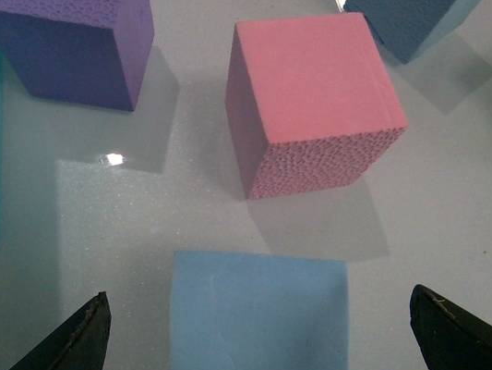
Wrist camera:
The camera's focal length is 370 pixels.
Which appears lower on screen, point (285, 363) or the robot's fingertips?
point (285, 363)
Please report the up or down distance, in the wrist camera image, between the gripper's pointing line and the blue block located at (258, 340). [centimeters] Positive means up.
-1.9
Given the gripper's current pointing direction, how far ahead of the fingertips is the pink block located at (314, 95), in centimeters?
7.0
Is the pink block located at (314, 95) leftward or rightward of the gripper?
right
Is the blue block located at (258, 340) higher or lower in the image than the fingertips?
lower
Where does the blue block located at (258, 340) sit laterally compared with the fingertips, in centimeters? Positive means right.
+0.4
